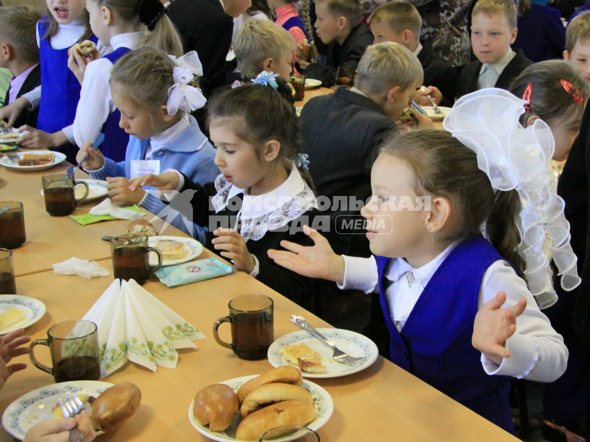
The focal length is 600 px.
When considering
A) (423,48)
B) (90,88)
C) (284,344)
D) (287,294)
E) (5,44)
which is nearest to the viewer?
(284,344)

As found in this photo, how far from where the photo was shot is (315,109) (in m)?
2.94

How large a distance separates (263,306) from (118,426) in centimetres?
38

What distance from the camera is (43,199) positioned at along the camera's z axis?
2.25 meters

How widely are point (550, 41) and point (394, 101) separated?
8.97ft

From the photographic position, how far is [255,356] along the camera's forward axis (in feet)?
4.01

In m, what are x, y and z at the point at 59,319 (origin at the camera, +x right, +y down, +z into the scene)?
(-0.54, 0.23, 1.37)

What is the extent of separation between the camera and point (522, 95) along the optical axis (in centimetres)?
232

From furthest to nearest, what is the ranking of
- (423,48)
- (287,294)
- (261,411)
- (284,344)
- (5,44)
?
(423,48) > (5,44) > (287,294) > (284,344) > (261,411)

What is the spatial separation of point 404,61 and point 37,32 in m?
2.14

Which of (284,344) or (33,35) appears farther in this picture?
(33,35)

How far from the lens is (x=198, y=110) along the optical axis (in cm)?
366

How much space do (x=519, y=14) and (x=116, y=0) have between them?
3660 millimetres

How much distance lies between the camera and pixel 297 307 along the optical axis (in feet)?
4.79

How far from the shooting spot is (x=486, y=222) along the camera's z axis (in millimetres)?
1490

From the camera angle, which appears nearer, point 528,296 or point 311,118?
point 528,296

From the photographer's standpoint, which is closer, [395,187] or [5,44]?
[395,187]

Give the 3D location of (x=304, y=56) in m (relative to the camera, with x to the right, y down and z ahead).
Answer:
(0.09, -1.46, 5.32)

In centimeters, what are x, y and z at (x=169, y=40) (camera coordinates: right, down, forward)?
(-61, -88, 289)

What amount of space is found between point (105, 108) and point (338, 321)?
1548mm

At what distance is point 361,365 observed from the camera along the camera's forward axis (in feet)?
3.83

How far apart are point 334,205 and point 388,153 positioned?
1336mm

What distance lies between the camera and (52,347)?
110 cm
